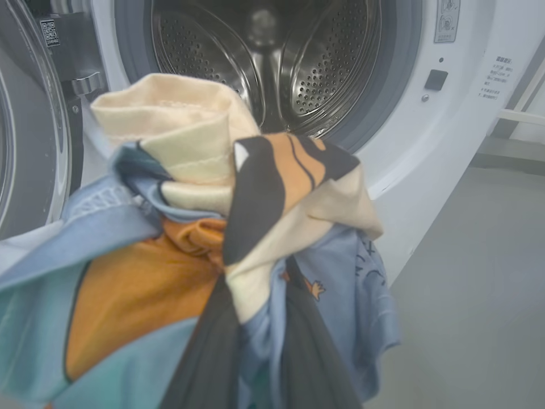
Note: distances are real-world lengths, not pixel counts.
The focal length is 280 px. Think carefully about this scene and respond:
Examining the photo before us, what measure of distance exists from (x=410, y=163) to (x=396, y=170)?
1.9 cm

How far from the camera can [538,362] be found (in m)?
0.547

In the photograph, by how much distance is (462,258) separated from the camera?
2.468 feet

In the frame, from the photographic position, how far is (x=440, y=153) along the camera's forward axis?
363 millimetres

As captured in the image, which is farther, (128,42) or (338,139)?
(338,139)

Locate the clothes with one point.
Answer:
(177, 227)

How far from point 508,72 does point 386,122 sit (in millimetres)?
135

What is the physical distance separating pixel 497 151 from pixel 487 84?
1.179 metres

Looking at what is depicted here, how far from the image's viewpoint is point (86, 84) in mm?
270

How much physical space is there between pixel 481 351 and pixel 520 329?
13.5 centimetres

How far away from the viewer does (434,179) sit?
390 millimetres

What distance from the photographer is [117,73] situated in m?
0.287

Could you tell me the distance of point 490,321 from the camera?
1.997ft

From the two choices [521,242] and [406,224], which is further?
[521,242]

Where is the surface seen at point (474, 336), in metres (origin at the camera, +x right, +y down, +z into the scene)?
(0.410, 0.269, 0.576)

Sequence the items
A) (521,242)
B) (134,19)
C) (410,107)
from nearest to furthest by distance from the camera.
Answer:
(134,19)
(410,107)
(521,242)

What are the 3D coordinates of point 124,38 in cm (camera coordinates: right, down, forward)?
(-14.8, -16.5, 26.6)

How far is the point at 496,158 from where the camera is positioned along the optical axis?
121.7 centimetres
